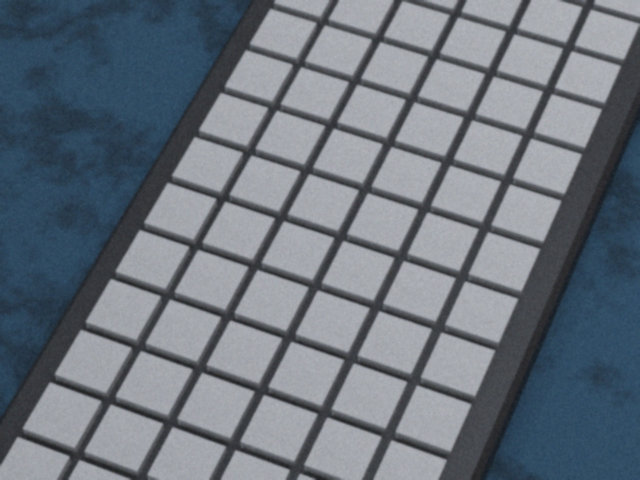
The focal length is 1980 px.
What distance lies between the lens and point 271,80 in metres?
0.615

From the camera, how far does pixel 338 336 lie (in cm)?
55.8

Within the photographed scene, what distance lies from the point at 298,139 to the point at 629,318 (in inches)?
4.45

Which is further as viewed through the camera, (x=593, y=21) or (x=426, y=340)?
(x=593, y=21)

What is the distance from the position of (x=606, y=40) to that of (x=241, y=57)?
0.378ft

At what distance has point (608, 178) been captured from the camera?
0.596 m

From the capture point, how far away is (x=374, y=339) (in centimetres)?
55.7

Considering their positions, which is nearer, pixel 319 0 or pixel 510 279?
pixel 510 279

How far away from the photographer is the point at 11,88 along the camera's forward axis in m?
0.637

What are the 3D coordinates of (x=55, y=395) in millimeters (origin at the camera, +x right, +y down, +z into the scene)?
(-73, 43, 549)

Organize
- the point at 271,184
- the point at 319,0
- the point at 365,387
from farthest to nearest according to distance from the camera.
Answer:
the point at 319,0 → the point at 271,184 → the point at 365,387

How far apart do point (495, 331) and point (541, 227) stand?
0.129ft

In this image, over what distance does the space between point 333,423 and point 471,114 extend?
4.71 inches

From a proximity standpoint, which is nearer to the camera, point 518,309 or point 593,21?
point 518,309

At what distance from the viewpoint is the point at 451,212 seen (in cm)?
58.4

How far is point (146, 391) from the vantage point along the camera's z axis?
21.61 inches

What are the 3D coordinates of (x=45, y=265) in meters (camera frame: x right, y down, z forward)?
(-0.083, 0.008, 0.596)

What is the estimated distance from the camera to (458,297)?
56.5cm

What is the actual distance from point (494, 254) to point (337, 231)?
0.047 m

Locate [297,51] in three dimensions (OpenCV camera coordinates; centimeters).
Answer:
(-0.7, -5.9, 62.2)

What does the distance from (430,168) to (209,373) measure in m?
0.095

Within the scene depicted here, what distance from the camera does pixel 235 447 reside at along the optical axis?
21.31 inches

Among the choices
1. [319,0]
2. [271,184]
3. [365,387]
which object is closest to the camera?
[365,387]
